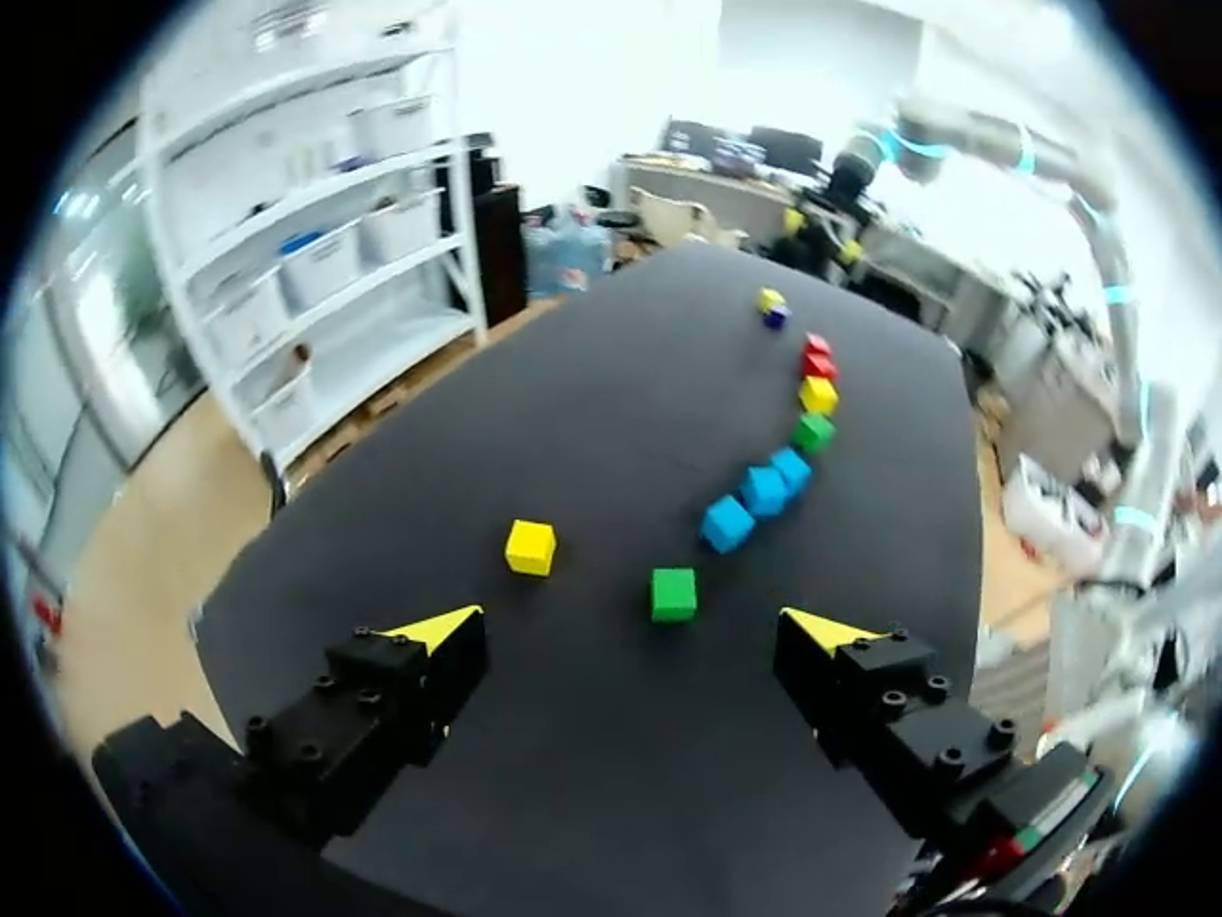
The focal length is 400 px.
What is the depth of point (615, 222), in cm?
217.2
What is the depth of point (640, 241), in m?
2.31
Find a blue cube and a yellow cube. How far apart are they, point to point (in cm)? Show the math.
Blue cube: pixel (728, 526), depth ≈ 31.3 cm
Yellow cube: pixel (531, 539), depth ≈ 29.8 cm
Difference in the image plane ≈ 15.4 cm
Depth difference = 31.3 − 29.8 = 1.5 cm
Distance = √(difference in the image plane² + depth difference²) = √(15.4² + 1.5²) = 15.5 cm
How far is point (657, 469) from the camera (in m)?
0.39
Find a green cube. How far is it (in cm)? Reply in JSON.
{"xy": [673, 583], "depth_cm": 28.0}
